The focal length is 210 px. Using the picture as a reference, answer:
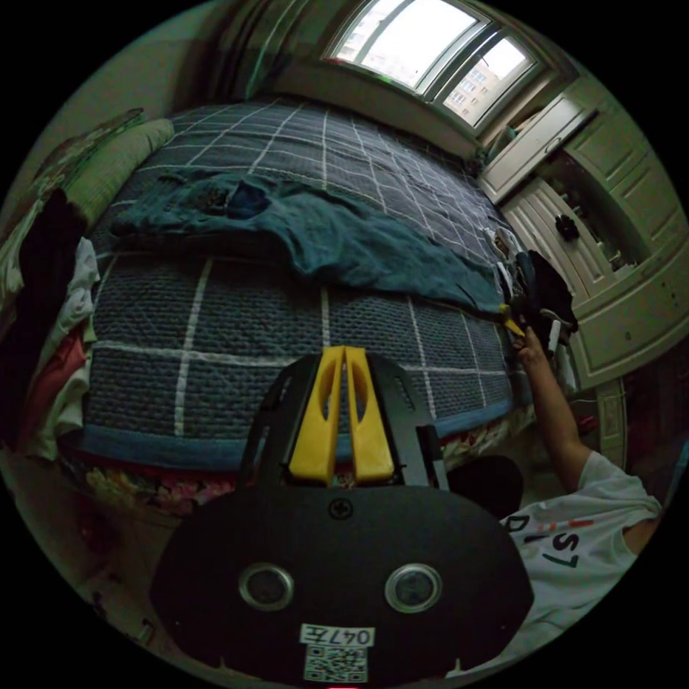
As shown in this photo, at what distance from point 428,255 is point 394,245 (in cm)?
12.2

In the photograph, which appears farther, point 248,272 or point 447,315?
point 447,315

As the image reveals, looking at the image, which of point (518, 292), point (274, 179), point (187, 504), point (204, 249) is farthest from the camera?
point (518, 292)

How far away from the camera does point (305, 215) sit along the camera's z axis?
0.357 meters

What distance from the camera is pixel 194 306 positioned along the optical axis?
0.775 ft

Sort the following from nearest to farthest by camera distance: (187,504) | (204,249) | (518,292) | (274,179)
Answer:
(187,504) → (204,249) → (274,179) → (518,292)

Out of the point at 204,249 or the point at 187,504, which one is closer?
the point at 187,504

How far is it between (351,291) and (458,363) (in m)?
0.279

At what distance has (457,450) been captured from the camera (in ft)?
1.127

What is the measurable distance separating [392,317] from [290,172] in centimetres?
46.0

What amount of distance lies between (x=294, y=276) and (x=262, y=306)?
71 mm

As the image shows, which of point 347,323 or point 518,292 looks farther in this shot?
point 518,292

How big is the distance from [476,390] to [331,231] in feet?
1.507

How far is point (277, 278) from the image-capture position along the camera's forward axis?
0.301 m

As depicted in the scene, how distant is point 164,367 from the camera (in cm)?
19.5

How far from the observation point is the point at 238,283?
0.896ft

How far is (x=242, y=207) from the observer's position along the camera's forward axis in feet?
1.002

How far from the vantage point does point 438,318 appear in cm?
44.3

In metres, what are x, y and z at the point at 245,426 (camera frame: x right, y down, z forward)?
(-0.115, 0.094, 0.215)

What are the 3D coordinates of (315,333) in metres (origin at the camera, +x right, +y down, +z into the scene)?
(-0.041, -0.016, 0.295)

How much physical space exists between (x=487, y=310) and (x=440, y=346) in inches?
12.28

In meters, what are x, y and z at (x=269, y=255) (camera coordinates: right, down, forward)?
(-0.115, -0.136, 0.290)

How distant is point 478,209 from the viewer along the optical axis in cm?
107.4
